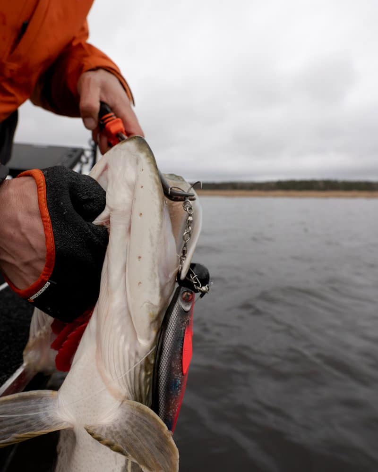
The red and black lure near (x=176, y=347) is at a depth of 0.303 m.
Physically, the red and black lure near (x=176, y=347) is about 0.133 m in length.
In the real scene, the red and black lure near (x=176, y=347) and the black fishing glove near (x=68, y=242) are separated by 0.116 m, point to point.
From where the picture was taken, the black fishing glove near (x=68, y=242) is about 0.282 m away.
